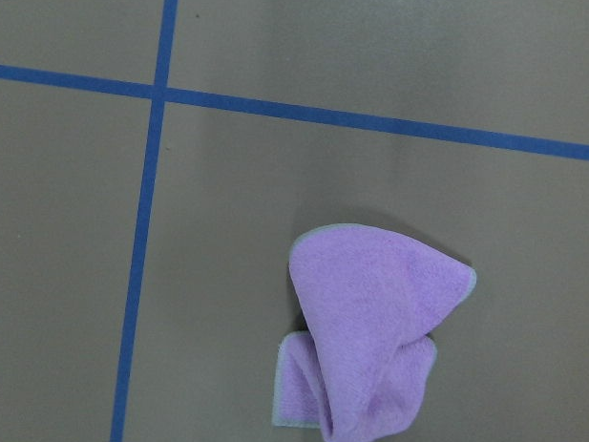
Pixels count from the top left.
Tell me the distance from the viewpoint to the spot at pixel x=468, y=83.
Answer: 29.8cm
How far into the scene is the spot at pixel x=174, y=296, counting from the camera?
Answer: 33.0cm
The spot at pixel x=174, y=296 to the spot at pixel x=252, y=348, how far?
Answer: 7.0cm
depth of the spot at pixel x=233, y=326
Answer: 32.7cm
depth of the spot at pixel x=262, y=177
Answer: 31.6cm
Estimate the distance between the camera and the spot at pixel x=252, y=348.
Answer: 32.8cm
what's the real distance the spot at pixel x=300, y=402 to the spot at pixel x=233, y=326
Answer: 7.4cm
